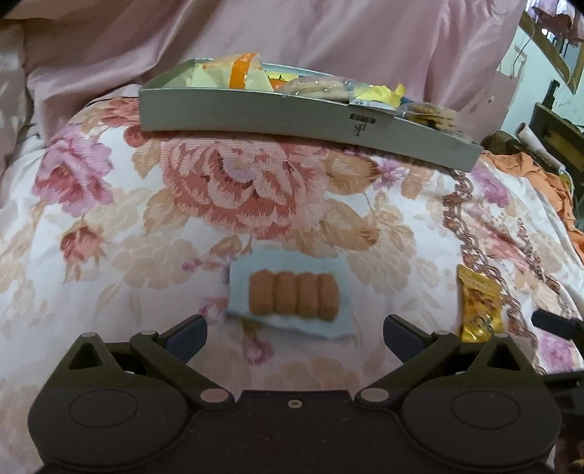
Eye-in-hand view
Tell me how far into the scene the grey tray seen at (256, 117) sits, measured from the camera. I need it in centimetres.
19.4
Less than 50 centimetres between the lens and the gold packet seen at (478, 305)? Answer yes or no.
yes
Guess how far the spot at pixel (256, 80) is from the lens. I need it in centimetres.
18.8
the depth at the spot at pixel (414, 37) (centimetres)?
41.6
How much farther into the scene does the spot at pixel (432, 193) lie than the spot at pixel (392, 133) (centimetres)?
6.2
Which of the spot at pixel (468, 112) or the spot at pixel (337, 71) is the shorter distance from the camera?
spot at pixel (337, 71)
